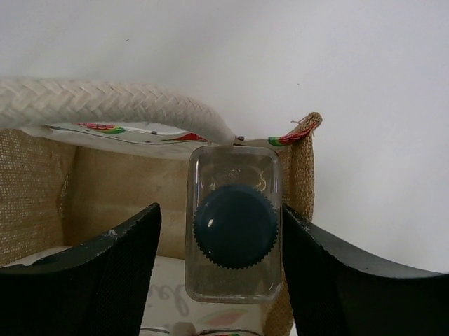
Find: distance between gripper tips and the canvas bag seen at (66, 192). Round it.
8 inches

